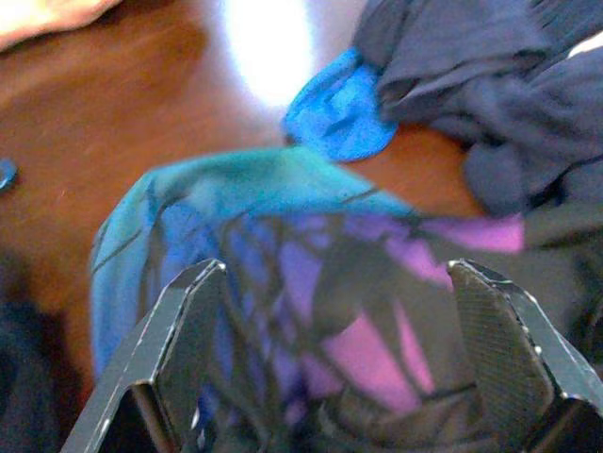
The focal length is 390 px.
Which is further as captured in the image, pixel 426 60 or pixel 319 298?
pixel 426 60

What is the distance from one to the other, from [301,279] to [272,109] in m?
0.18

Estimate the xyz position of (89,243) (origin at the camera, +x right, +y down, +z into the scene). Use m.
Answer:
(-0.166, 0.015, 0.295)

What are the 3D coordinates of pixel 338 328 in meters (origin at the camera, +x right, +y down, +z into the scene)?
(0.017, 0.052, 0.190)

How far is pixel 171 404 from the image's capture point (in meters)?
0.07

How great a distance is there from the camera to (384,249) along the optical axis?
0.20m

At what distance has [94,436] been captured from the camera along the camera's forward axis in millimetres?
58

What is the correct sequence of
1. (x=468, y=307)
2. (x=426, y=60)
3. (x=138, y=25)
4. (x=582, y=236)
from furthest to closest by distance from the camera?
(x=138, y=25) > (x=426, y=60) > (x=582, y=236) > (x=468, y=307)

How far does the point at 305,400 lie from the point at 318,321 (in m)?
0.04

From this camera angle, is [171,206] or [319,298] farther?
[171,206]

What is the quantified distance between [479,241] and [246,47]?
30.2 centimetres

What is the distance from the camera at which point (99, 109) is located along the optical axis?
36.9 centimetres

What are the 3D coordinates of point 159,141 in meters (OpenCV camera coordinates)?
(-0.127, -0.073, 0.335)

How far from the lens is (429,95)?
272 millimetres

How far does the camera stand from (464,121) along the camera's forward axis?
270 mm

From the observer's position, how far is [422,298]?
0.18m

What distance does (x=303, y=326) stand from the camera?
201 millimetres

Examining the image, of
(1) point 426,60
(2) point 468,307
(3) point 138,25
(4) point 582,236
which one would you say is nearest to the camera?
(2) point 468,307

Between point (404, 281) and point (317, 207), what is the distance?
10.4 cm

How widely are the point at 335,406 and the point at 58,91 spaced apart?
408 millimetres

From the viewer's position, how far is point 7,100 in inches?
15.68

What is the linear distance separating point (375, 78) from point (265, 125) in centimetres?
9.9
